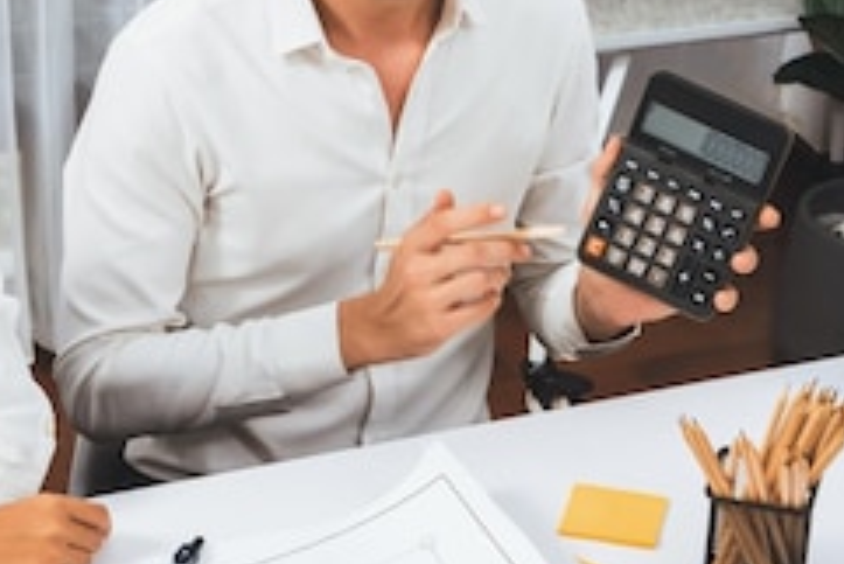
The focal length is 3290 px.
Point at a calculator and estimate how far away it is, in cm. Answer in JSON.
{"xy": [684, 194], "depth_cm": 263.7}
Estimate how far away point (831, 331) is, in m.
4.356
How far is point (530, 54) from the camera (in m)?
3.046
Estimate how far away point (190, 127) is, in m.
2.909
